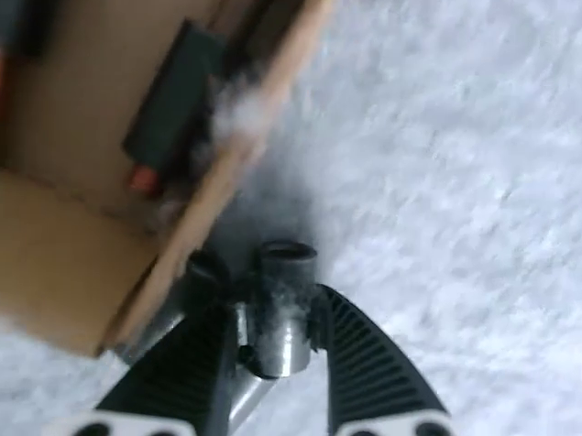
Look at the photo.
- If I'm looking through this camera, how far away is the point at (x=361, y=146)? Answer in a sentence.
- From the lens, the point at (x=361, y=146) is about 4.6 in away.
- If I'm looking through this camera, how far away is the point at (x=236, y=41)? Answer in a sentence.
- From the lens, the point at (x=236, y=41) is about 3.8 in away.
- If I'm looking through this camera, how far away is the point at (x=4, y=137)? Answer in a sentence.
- From the lens, the point at (x=4, y=137) is about 4.3 in away.
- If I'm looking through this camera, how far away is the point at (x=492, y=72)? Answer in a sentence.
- From the lens, the point at (x=492, y=72) is about 4.5 in away.
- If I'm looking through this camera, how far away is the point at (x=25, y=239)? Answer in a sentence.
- From the lens, the point at (x=25, y=239) is about 3.4 in away.
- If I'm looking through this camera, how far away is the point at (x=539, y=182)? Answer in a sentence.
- From the lens, the point at (x=539, y=182) is about 4.8 in away.
